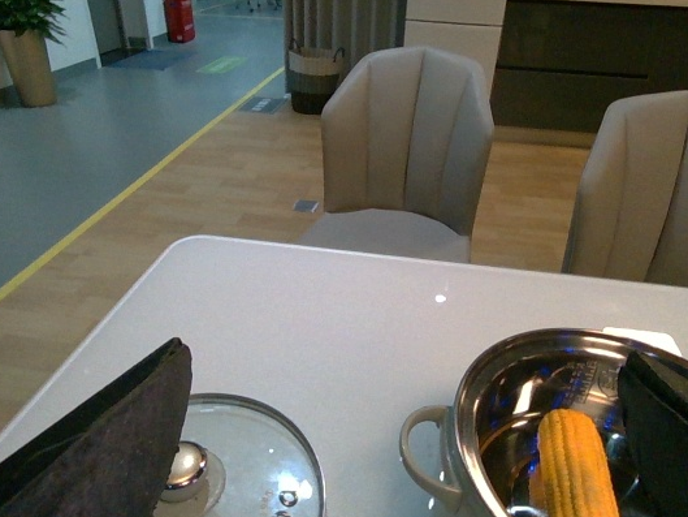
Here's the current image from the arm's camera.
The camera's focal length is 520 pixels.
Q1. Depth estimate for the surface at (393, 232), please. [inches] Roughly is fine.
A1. about 58 in

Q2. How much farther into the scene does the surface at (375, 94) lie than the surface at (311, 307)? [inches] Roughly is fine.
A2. about 30 in

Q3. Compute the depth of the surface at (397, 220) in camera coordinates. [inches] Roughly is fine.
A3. about 61 in

